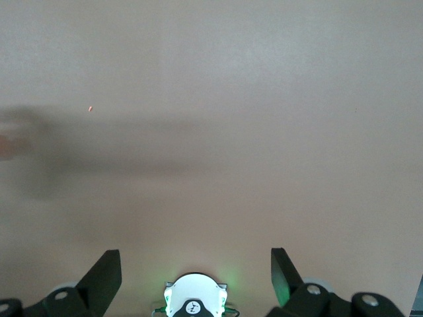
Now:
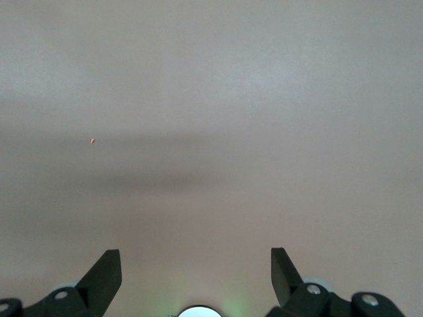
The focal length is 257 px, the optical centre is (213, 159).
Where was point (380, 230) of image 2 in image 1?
[370, 203]
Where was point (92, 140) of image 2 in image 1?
[90, 108]
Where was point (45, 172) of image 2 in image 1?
[42, 140]
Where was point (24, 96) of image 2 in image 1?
[17, 59]
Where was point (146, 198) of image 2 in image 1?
[144, 168]
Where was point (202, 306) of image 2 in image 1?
[198, 273]
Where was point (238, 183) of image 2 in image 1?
[236, 155]
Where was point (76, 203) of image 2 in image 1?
[74, 172]
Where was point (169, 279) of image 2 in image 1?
[166, 248]
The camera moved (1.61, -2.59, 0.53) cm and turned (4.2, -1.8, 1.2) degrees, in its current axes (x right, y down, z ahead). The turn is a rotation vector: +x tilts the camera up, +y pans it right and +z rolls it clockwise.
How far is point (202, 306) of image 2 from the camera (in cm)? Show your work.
Same point in image 1: (198, 273)
Lens distortion: small
With the camera's turn undone = (198, 273) rotated by (-4.2, 1.8, -1.2) degrees = (208, 296)
Parallax in y = 296 - 306 = -10 px
Pixels from centre = 296 - 159 = 137 px
Depth = (focal length · move down - pixels from centre · move ahead) / parallax = (257 · (-2.59) - 137 · 0.53) / (-10) = (-665.63 - 72.61) / (-10) = -738.24 / (-10) = 73.8 cm
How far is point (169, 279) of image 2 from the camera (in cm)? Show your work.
Same point in image 1: (166, 248)
Lens distortion: small
With the camera's turn undone = (166, 248) rotated by (-4.2, 1.8, -1.2) degrees = (175, 270)
Parallax in y = 270 - 279 = -9 px, too small to triangulate
Estimated depth ≈ 71.3 cm
